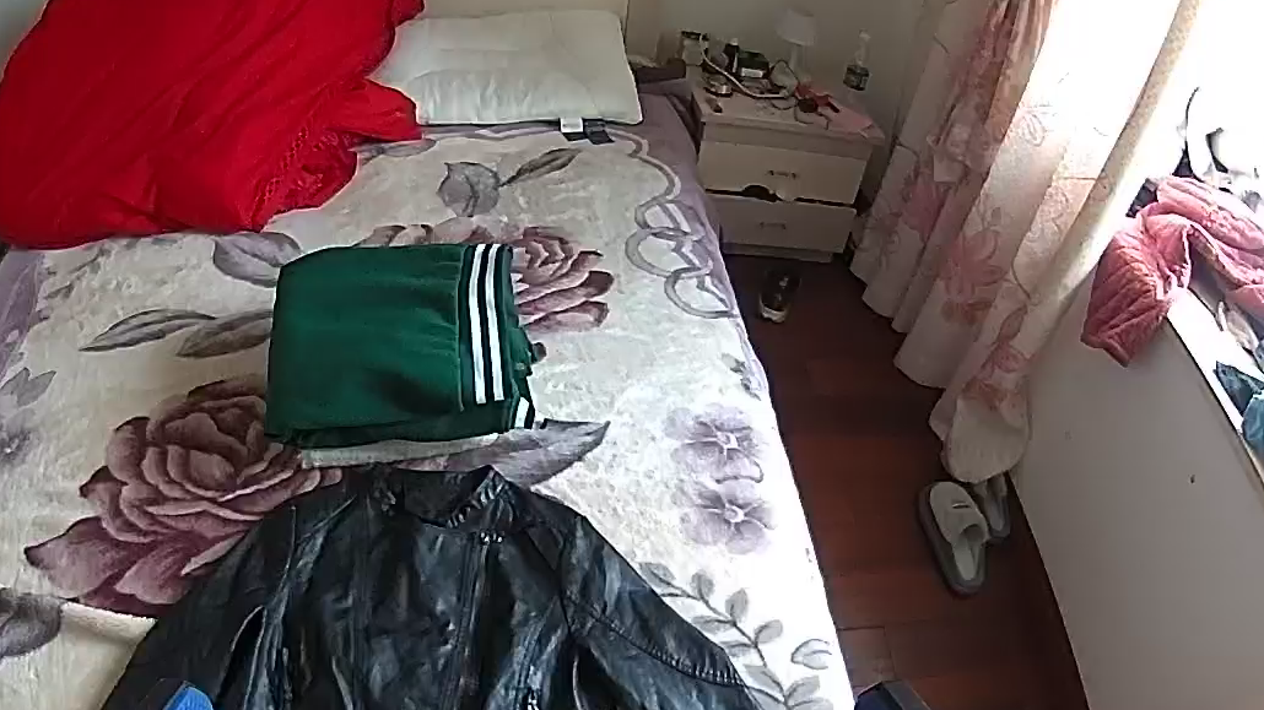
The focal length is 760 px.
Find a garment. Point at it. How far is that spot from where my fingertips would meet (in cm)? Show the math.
Where the fingertips would meet: pixel (541, 676), depth ≈ 12.9 cm
Garment: pixel (405, 341), depth ≈ 92.4 cm
Forward = object depth − fingertip depth = 92.4 − 12.9 = 79.5 cm
Right of the fingertips ≈ -16.2 cm
Down from the fingertips ≈ -19.3 cm
Total distance = √(forward² + right² + down²) = √(79.5² + (-16.2)² + (-19.3)²) = 83.4 cm
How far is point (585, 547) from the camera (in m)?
0.954
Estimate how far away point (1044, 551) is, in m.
1.442
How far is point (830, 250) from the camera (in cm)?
207.1
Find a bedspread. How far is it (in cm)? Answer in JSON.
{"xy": [85, 451], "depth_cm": 98.9}
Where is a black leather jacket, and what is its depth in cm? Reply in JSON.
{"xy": [419, 651], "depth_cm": 85.8}
